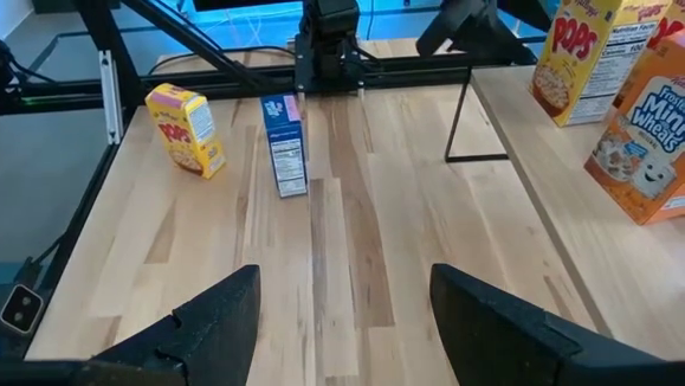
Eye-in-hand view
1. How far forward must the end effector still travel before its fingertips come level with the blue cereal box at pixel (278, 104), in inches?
Still 15.8 in.
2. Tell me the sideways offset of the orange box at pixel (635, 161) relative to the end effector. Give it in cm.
Just about 23.7 cm to the right.
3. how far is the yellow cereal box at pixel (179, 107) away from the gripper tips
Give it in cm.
My estimate: 44.6 cm.
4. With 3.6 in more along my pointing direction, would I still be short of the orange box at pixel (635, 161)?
Yes.
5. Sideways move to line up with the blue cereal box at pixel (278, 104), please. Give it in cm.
Estimate: 5.5 cm to the left.
